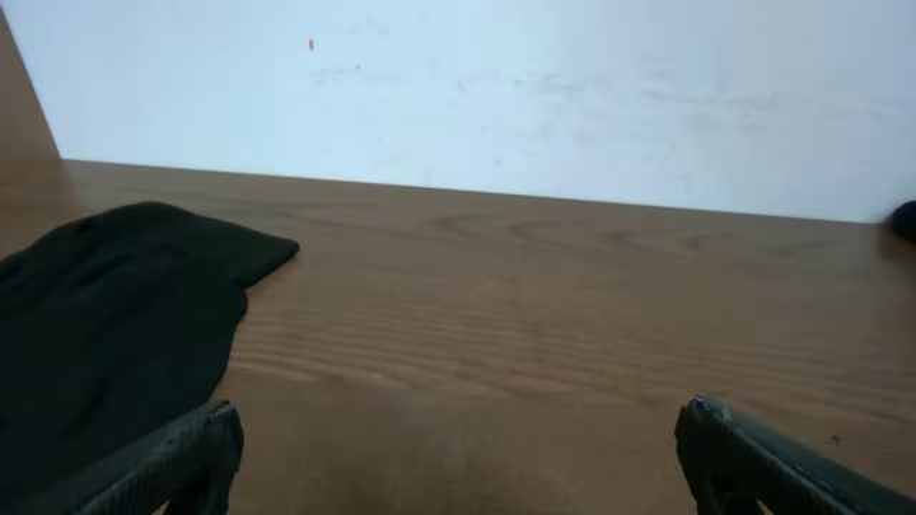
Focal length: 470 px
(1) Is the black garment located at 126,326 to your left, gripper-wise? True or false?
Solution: True.
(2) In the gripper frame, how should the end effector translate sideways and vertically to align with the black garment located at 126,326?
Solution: It's 24.7 cm left and 12.3 cm down in the gripper's frame.
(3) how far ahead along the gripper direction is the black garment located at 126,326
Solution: The black garment located at 126,326: 21.2 cm.
